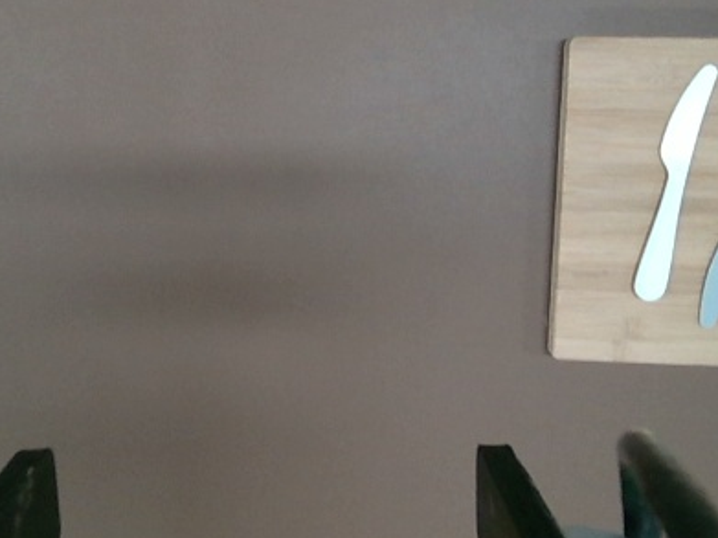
### How far is the wooden cutting board at (603, 215) from where the fingertips are? I need it in inches.
16.6 in

